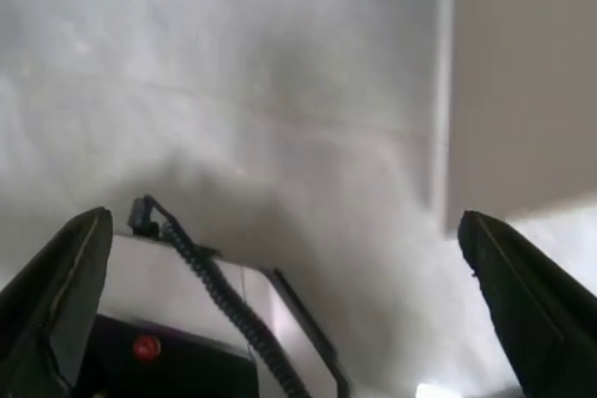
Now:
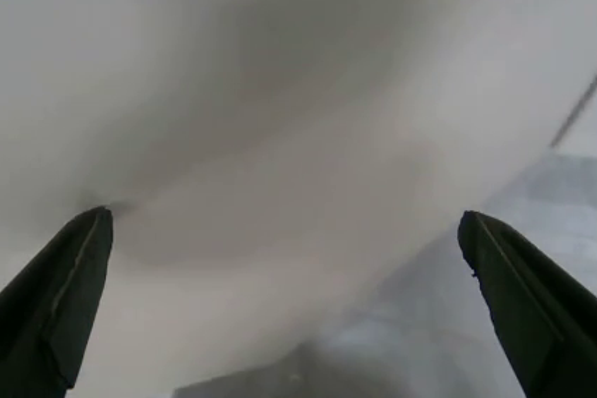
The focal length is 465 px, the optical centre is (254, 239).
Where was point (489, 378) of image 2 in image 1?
[385, 148]
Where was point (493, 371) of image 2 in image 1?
[389, 142]
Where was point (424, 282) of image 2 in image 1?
[339, 73]
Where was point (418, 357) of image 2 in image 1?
[330, 135]
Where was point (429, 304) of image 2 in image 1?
[342, 91]
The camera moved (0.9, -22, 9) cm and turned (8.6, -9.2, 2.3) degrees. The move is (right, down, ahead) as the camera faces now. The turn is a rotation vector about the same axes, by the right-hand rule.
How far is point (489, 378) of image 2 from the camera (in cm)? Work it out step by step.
Match in image 1: (385, 148)
Lens distortion: small
Corrected for the turn = (385, 148) rotated by (-8.6, 9.2, -2.3) degrees = (464, 209)
Parallax in y = 209 - 378 = -169 px
Pixels from centre = 209 - 239 = -30 px
Depth = (focal length × move down - pixels from centre × move ahead) / parallax = (465 × (-22) - (-30) × 9) / (-169) = (-10230 - (-270)) / (-169) = -9960 / (-169) = 58.9 cm
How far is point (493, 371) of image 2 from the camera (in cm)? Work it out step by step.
Match in image 1: (389, 142)
Lens distortion: small
Corrected for the turn = (389, 142) rotated by (-8.6, 9.2, -2.3) degrees = (468, 203)
Parallax in y = 203 - 371 = -168 px
Pixels from centre = 203 - 239 = -36 px
Depth = (focal length × move down - pixels from centre × move ahead) / parallax = (465 × (-22) - (-36) × 9) / (-168) = (-10230 - (-324)) / (-168) = -9906 / (-168) = 59.0 cm
